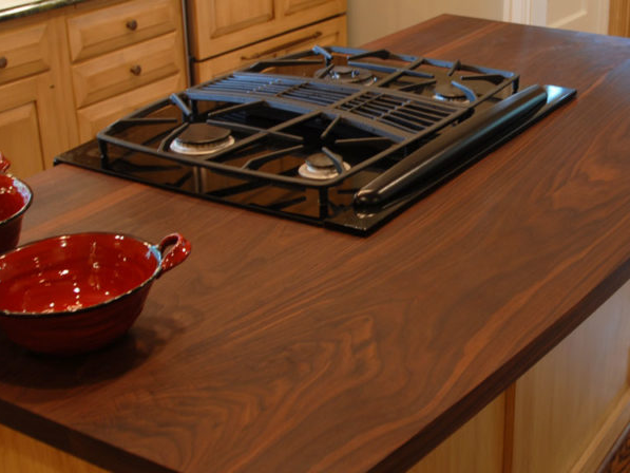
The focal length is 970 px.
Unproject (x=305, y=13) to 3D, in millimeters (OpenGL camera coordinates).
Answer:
(-34, 818, -3570)

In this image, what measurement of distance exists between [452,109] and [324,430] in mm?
786

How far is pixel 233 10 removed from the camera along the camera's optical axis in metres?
3.26

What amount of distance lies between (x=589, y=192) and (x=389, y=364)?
20.9 inches

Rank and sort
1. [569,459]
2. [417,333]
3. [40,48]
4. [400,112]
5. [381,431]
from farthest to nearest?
1. [40,48]
2. [569,459]
3. [400,112]
4. [417,333]
5. [381,431]

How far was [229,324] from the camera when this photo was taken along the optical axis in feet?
3.49

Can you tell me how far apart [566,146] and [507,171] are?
5.9 inches

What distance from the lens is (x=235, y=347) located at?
102 cm

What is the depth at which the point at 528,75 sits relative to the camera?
1.89m

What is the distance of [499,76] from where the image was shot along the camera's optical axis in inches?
69.5

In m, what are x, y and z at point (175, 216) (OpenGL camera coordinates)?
(-0.19, 0.03, -1.32)

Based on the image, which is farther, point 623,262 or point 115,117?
point 115,117

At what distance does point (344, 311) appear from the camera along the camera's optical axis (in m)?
1.08

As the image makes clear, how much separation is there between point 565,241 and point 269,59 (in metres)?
0.88

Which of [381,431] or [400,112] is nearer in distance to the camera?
[381,431]

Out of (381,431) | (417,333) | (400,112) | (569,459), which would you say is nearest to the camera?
(381,431)

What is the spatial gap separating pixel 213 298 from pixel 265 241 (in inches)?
6.0

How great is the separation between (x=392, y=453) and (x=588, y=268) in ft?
1.40

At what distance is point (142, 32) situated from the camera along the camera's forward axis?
304 cm

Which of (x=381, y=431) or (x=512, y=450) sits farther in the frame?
(x=512, y=450)

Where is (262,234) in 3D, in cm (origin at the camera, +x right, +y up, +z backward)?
(-7, 0, -126)

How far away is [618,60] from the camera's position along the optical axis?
1.99 meters

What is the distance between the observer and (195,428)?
891 millimetres
